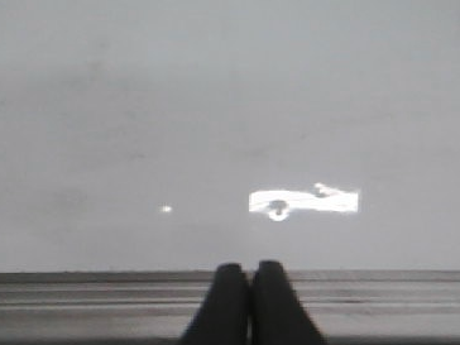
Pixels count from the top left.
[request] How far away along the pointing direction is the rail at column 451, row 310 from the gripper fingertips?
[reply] The remaining forward travel before the fingers are even with the rail at column 451, row 310 is 4.9 centimeters.
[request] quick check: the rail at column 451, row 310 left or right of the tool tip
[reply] Relative to the gripper, the rail at column 451, row 310 is on the right.
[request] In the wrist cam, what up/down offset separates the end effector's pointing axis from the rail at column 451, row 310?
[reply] In the end effector frame, the vertical misalignment between the approach axis and the rail at column 451, row 310 is 3.6 centimeters down.
